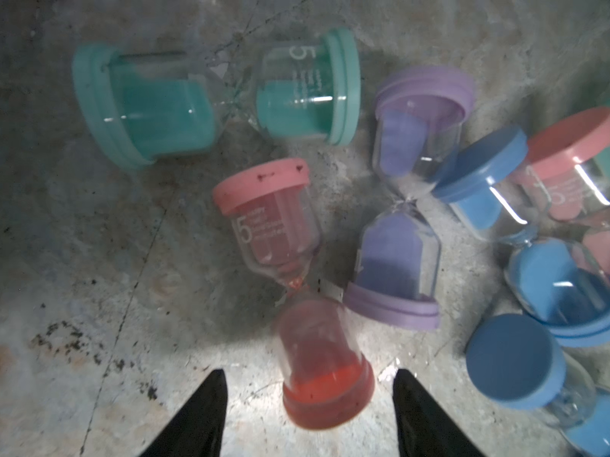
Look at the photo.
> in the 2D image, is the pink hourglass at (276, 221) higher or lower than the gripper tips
Higher
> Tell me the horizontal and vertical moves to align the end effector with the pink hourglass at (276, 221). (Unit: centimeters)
1.3 cm left, 4.5 cm up
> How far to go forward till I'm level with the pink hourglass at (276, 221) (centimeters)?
About 3.3 cm
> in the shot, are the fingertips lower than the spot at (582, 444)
No
